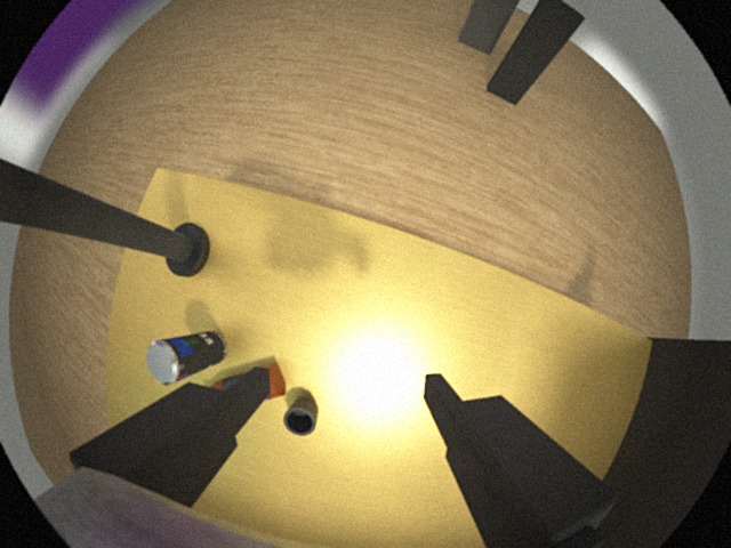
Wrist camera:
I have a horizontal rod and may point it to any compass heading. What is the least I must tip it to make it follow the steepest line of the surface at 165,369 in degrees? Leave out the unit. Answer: 0
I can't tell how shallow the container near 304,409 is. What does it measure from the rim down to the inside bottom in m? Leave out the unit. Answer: 0.04
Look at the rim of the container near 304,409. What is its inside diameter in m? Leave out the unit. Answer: 0.04
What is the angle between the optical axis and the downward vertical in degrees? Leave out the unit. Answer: 7
